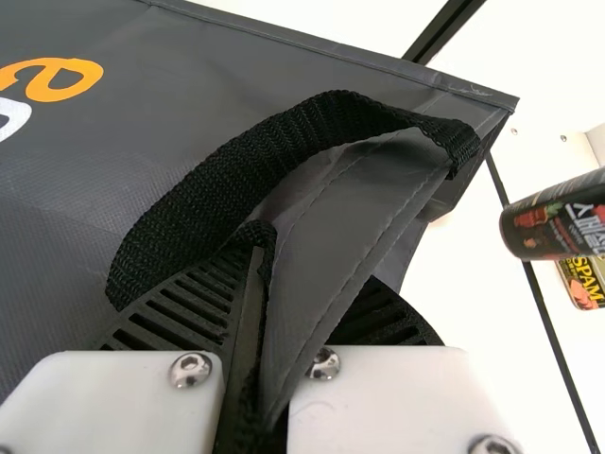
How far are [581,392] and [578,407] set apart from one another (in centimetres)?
2.2

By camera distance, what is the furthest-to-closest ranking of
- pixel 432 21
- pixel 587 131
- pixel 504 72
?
pixel 587 131
pixel 504 72
pixel 432 21

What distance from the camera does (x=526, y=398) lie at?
412mm

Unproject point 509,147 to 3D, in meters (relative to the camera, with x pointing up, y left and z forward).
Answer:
(0.115, -0.321, 0.569)

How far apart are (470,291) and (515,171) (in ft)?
0.765

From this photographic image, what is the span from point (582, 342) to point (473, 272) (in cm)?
18.8

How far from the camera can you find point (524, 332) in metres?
0.446

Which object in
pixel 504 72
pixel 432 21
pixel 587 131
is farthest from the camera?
pixel 587 131

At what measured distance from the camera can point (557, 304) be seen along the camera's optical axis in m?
0.487

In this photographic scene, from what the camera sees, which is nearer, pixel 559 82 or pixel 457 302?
pixel 457 302

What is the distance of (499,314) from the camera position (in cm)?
44.1

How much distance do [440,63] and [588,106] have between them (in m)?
0.336

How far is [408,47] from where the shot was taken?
41.7 cm

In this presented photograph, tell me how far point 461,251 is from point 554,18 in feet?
0.934

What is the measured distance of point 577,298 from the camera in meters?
0.495

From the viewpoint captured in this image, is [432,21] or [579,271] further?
[579,271]

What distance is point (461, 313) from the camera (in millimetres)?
419

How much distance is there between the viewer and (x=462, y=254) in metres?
0.451

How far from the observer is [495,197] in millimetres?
515

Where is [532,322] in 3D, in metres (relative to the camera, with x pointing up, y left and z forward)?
(-0.126, -0.288, 0.458)

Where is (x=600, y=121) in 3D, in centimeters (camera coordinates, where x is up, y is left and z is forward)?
(17.8, -53.4, 65.4)

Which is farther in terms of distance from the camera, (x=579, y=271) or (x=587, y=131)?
(x=587, y=131)
